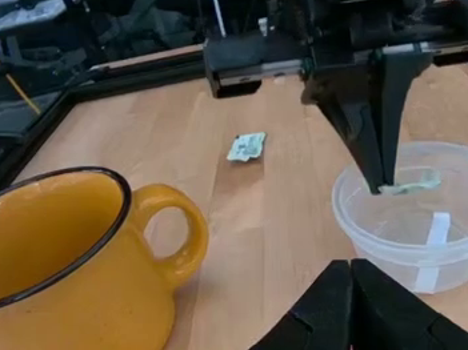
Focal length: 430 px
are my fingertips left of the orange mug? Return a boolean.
false
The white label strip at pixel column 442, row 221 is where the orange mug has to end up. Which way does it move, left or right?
right
